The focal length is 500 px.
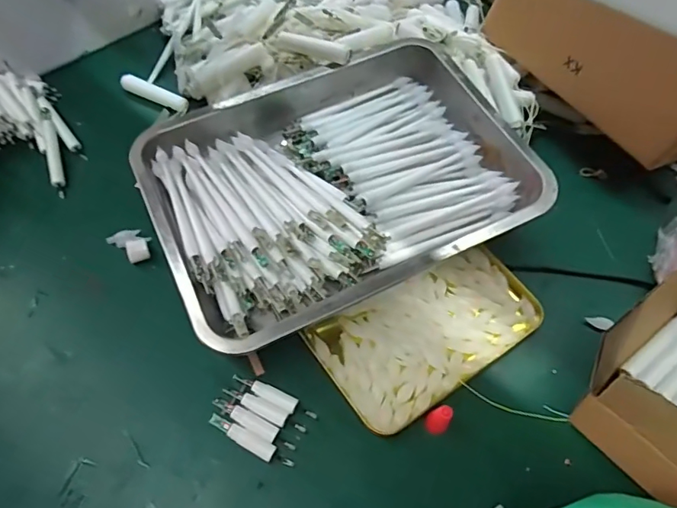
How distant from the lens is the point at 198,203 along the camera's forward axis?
0.480m

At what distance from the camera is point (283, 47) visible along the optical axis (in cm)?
59.8

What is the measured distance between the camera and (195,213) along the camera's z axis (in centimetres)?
47.1

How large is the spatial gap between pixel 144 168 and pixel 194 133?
0.067 m

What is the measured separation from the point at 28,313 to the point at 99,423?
13.5 centimetres

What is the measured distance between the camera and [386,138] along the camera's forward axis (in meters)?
0.539

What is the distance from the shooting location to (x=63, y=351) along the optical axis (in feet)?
1.486

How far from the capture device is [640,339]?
1.286 feet

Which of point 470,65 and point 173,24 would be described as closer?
point 470,65

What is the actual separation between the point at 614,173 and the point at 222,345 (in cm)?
47.9

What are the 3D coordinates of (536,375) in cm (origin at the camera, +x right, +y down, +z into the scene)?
(17.8, 10.9, 45.3)

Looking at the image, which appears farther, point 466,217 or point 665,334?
point 466,217

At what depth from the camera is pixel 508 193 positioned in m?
0.496

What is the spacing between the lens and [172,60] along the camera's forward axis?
65.2 centimetres

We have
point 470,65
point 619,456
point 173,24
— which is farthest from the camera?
point 173,24

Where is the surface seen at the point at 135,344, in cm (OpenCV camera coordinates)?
(-18.5, 8.2, 46.0)

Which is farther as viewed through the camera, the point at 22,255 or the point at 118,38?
the point at 118,38

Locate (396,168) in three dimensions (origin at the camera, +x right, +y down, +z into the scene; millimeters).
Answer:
(60, -88, 517)

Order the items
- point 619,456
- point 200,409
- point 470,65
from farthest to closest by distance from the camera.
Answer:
point 470,65 → point 200,409 → point 619,456

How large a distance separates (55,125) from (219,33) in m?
0.224

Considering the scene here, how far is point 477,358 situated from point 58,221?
0.444 metres

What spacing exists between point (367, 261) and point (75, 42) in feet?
1.675

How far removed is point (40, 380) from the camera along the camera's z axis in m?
0.438
